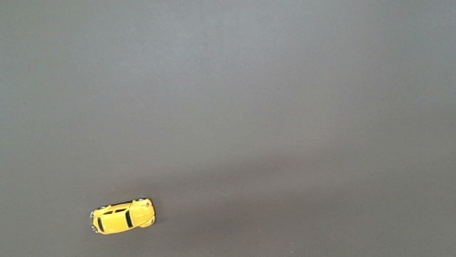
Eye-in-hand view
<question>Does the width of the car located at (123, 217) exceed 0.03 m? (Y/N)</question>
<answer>Y.</answer>
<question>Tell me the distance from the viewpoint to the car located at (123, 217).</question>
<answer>57.9 cm.</answer>
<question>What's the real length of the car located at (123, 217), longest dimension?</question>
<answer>11.0 cm.</answer>
